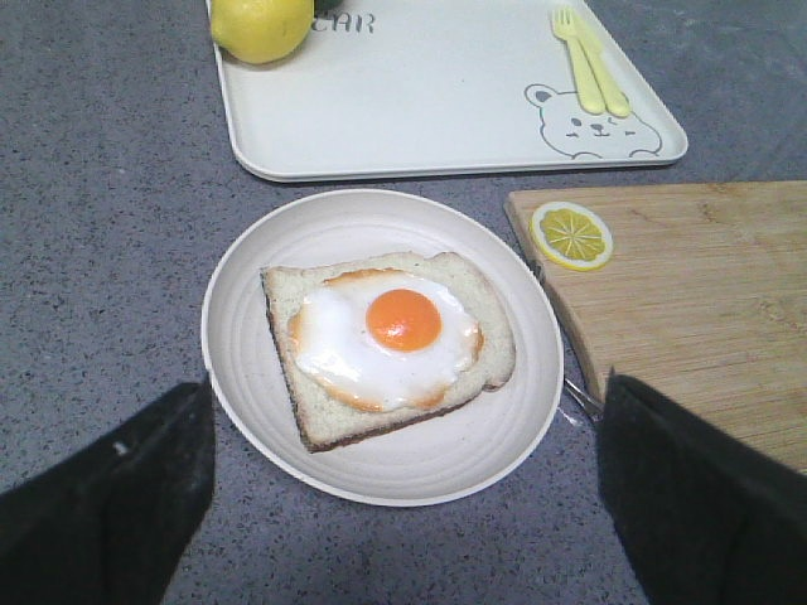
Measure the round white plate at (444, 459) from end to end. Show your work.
Physical size ≈ 19.6 cm
Edge pixels: (203, 347), (561, 347)
Size in pixels = 561 − 203 = 358 px
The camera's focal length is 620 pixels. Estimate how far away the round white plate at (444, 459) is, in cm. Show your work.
Distance from the camera = focal length × physical size / size in pixels = 620 × 19.6 / 358 = 33.9 cm
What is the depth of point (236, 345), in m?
0.331
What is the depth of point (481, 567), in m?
0.297
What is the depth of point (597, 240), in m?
0.427
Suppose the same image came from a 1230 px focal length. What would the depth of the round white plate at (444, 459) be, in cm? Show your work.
Distance from the camera = focal length × physical size / size in pixels = 1230 × 19.6 / 358 = 67.3 cm
